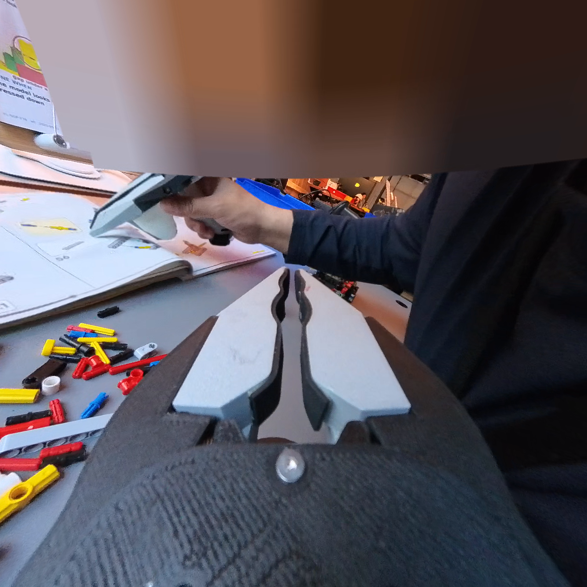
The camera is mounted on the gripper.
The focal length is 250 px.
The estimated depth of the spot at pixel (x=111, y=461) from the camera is 5.4 centimeters.
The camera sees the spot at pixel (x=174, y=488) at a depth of 4.7 centimeters.
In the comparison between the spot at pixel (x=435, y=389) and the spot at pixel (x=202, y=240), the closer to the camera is the spot at pixel (x=435, y=389).
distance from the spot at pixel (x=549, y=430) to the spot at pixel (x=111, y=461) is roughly 21.1 centimeters
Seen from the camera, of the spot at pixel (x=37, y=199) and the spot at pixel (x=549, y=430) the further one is the spot at pixel (x=37, y=199).
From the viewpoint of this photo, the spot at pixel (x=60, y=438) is 12.5 centimeters away.
